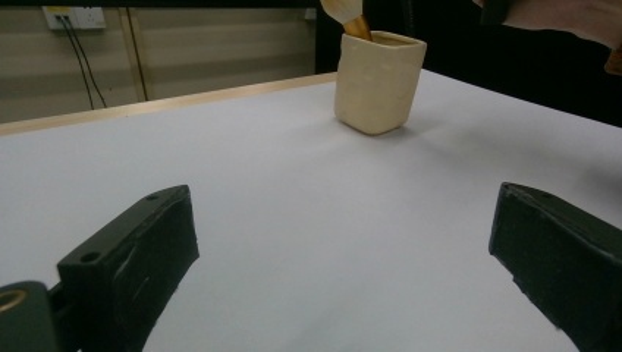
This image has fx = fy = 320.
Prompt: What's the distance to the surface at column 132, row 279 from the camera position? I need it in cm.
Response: 6.2 centimeters

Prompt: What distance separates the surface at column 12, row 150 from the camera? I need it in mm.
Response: 307 millimeters

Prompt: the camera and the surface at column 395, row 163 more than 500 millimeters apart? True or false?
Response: False

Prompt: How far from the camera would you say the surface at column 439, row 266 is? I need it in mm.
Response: 229 millimeters

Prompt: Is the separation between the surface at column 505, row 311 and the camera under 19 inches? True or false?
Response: True

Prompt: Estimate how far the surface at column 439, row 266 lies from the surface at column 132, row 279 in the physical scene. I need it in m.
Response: 0.214 meters

